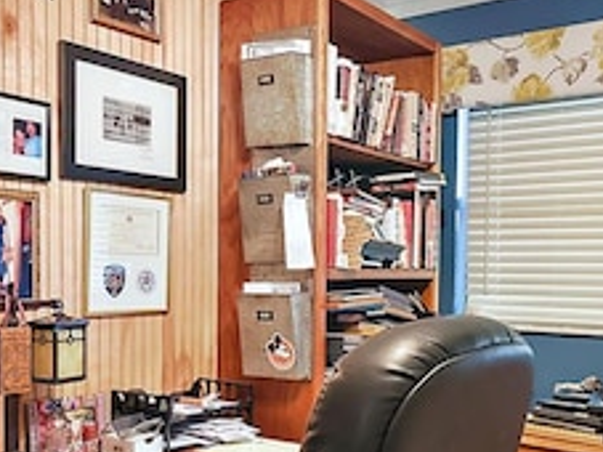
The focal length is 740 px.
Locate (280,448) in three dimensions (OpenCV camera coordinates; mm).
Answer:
(-54, 644, 2089)

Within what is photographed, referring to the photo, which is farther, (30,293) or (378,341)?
(30,293)

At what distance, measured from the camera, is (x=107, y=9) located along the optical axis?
2227mm

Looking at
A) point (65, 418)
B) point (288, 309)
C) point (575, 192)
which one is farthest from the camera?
point (575, 192)

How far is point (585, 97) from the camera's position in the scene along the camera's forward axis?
9.31 ft

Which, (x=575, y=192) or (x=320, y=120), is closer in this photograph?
(x=320, y=120)

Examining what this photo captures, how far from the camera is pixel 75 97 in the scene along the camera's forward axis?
212 cm

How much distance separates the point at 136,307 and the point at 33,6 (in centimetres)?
86

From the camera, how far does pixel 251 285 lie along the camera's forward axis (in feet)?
7.86

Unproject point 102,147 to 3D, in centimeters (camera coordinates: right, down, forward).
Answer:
(-55, -21, 218)

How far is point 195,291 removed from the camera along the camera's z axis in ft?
8.05

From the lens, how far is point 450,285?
10.6 ft

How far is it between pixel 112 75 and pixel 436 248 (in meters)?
1.44

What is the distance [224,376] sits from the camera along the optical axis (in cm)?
250

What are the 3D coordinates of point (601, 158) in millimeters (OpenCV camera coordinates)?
(1190, -260, 2842)

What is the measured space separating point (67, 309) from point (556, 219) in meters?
1.90

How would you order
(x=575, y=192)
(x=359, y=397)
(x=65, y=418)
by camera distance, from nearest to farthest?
(x=359, y=397) < (x=65, y=418) < (x=575, y=192)

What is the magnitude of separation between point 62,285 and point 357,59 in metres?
1.63

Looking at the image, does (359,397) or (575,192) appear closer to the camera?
(359,397)

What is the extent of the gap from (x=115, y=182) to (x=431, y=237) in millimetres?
1314

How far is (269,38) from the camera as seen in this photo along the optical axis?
8.05ft

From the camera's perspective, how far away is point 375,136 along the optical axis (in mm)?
2678

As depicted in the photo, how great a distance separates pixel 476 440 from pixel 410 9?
8.63 feet
